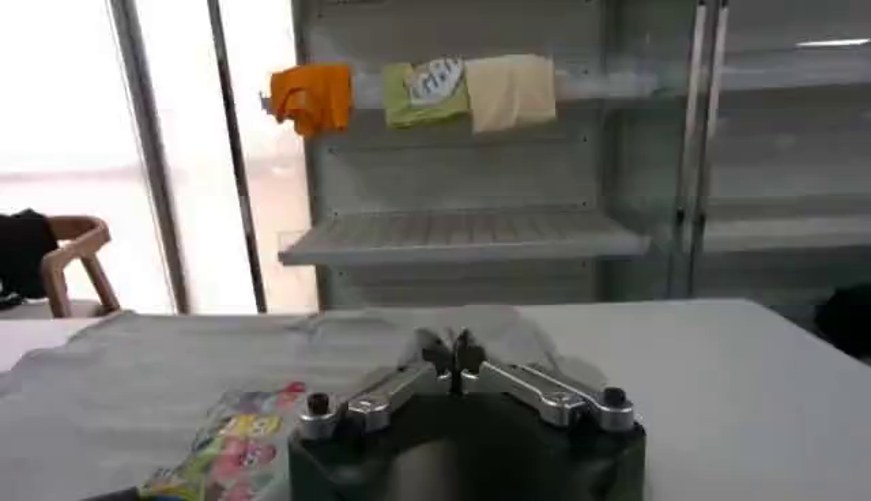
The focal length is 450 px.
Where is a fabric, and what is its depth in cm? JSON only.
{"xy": [425, 89], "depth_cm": 100.1}
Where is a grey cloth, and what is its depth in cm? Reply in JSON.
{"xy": [106, 399], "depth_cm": 40.7}
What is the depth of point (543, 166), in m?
1.393
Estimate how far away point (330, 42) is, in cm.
136.1
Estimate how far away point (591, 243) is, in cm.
107.6
